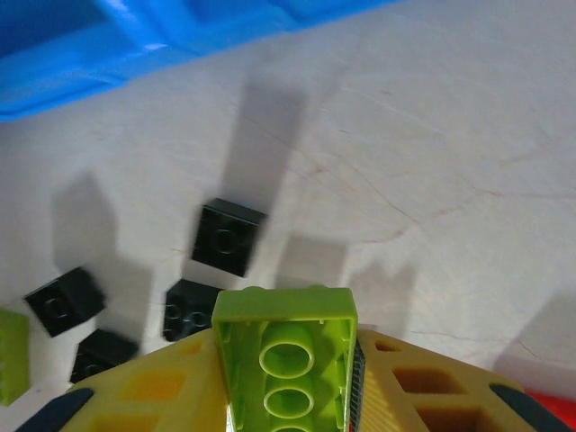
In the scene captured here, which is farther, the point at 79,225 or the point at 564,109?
the point at 79,225

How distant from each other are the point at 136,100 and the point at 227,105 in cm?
5.3

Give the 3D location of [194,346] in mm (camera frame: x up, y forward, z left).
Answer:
(-30, 81, 20)

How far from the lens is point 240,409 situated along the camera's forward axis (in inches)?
3.45

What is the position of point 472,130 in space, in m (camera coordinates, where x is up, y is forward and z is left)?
(0.042, 0.169, -0.091)

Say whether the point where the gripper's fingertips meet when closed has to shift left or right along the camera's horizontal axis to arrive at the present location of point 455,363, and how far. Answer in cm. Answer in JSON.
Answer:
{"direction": "right", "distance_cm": 3.3}

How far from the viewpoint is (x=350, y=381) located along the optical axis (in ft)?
0.269

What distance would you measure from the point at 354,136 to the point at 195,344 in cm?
13.3

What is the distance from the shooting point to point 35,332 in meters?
0.250

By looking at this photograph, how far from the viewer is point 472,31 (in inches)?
6.27

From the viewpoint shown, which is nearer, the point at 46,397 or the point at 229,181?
the point at 229,181

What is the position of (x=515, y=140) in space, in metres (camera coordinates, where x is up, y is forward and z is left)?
(0.036, 0.167, -0.110)

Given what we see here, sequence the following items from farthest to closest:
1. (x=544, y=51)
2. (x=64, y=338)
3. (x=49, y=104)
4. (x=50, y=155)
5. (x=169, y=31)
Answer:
(x=64, y=338) > (x=50, y=155) > (x=49, y=104) > (x=544, y=51) > (x=169, y=31)

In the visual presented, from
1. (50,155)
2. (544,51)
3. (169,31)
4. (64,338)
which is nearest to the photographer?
(169,31)

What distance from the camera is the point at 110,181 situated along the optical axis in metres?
0.210

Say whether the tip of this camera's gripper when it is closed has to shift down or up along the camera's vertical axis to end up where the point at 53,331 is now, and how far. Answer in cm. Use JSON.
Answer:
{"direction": "down", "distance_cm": 3.6}

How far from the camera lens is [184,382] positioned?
68mm

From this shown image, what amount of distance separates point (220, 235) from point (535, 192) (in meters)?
0.157

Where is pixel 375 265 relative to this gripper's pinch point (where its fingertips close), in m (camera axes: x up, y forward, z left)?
(0.008, 0.102, -0.049)

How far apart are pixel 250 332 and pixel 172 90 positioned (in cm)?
15.4

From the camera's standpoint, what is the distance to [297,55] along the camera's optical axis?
0.175m

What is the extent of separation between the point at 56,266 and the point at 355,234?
195 millimetres

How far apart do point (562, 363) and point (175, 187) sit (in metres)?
0.234

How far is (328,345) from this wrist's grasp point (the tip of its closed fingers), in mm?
15

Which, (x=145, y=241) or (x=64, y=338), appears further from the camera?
(x=64, y=338)

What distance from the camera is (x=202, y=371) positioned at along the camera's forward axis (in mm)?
69
